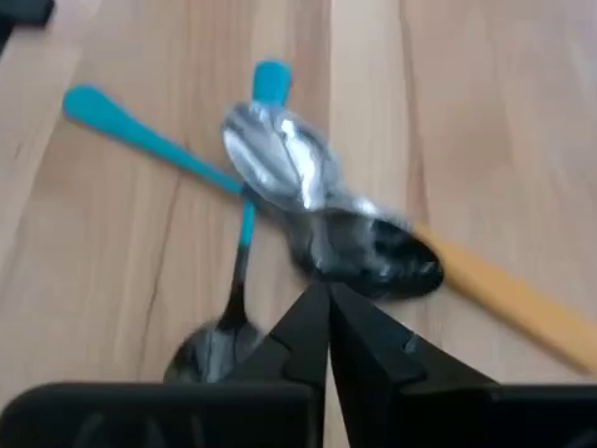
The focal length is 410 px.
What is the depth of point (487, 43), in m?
0.235
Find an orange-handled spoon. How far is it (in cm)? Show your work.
Position in the image: (517, 306)
Edges: (505, 322), (527, 283)
Size in the image = √((527 − 505)² + (322 − 283)²) = 45 px
Actual size ≈ 2.0 cm
Distance = focal length × actual size ÷ size in the image = 410 × 2.0 ÷ 45 = 18.2 cm
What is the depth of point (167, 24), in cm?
23.7
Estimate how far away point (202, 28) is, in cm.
23.6
